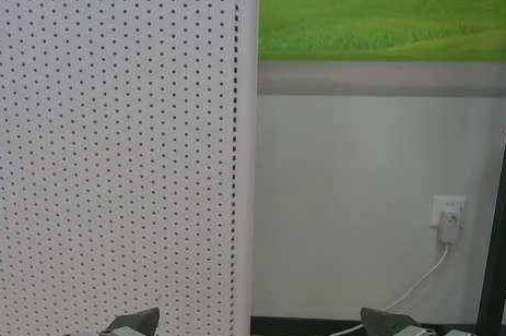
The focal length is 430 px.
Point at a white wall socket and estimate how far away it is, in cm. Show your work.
Location: (445, 203)
Endpoints: (432, 211), (462, 211)
Size in pixels = 462 - 432 = 30 px
True size: about 7.9 cm
Depth = focal length * true size / size in pixels = 430 * 7.9 / 30 = 113.2 cm
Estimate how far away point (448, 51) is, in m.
1.063
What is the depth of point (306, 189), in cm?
117.4
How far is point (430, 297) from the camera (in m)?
1.222
